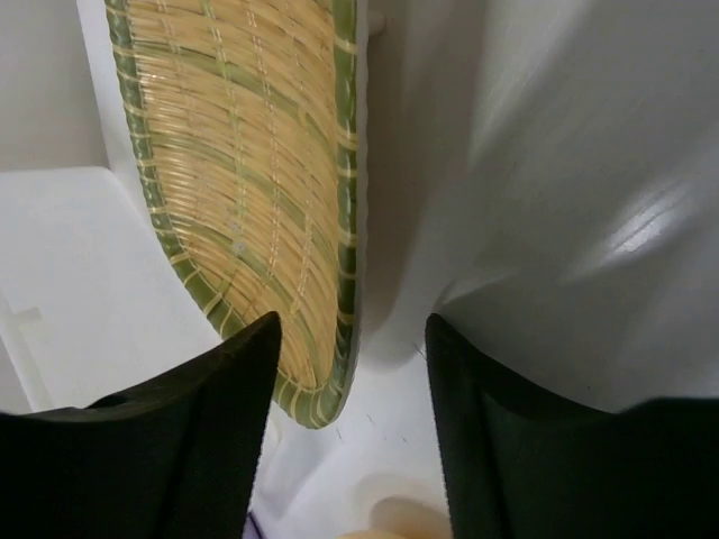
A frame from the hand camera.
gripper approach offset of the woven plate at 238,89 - 7.8 cm
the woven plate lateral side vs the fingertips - left
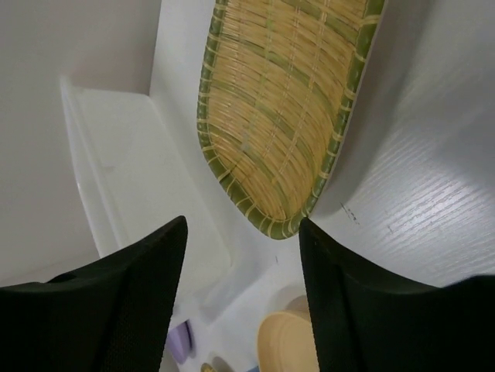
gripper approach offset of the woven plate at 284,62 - 13.1 cm
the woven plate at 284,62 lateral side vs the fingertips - right
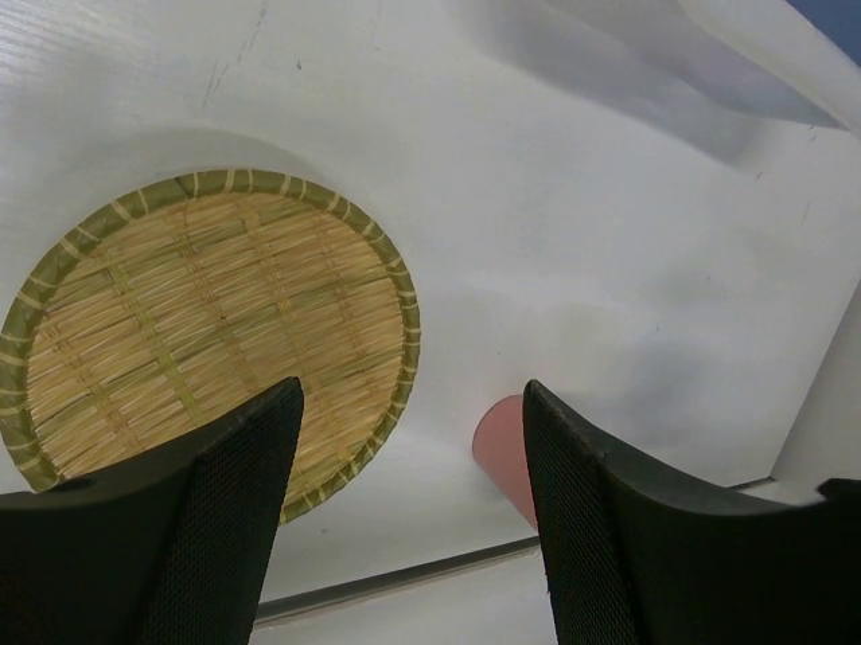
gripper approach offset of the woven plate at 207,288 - 7.0 cm
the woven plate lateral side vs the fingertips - left
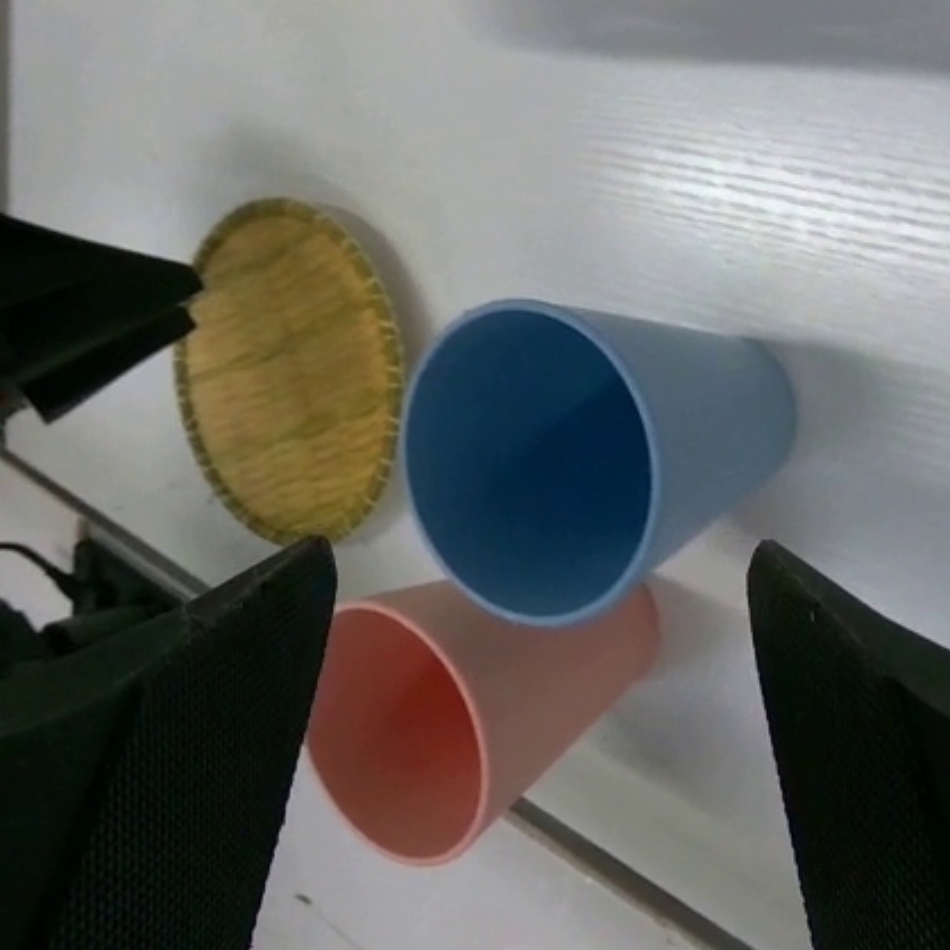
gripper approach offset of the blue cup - 12.3 cm
